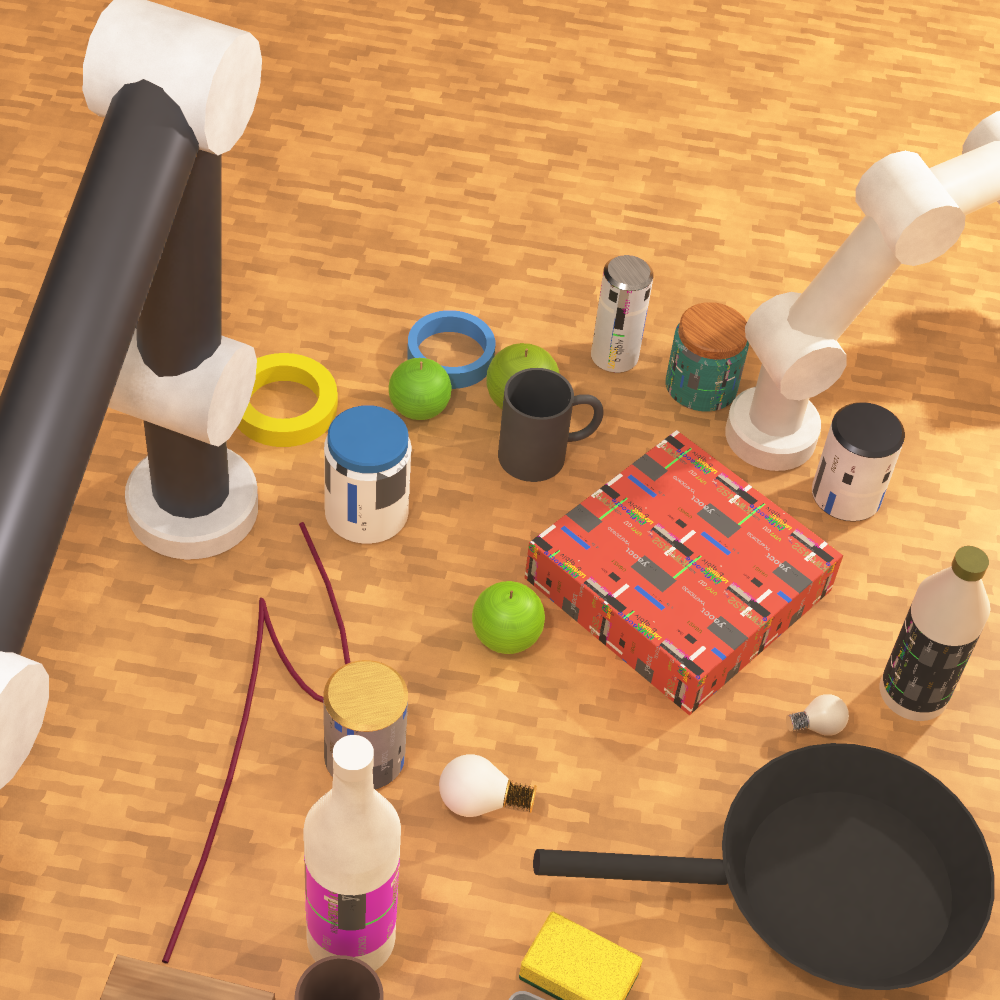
What's the camera's distance to the bulb at pixel (821, 716) in m? -> Roughly 1.7m.
distance camera the can at pixel (857, 461)
[m] -> Roughly 1.8m.
Camera distance of the sponge at pixel (578, 963) in m? -> Roughly 1.5m.
How far does the camera sit from the jar at pixel (707, 357) in m? -> Roughly 1.9m.
Where along the depth axis is the spot at pixel (958, 756), counting from the camera in m? -> Roughly 1.7m.
